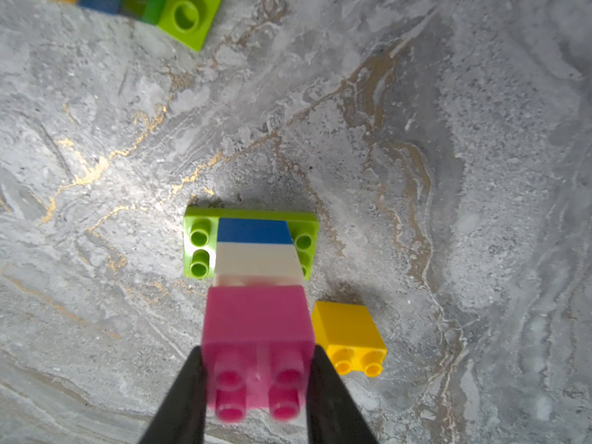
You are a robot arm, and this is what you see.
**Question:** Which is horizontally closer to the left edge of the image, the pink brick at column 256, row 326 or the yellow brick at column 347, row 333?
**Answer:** the pink brick

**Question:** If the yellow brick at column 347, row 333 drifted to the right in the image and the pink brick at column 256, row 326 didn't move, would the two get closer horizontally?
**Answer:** no

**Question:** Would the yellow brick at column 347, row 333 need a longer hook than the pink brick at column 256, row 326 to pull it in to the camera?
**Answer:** yes

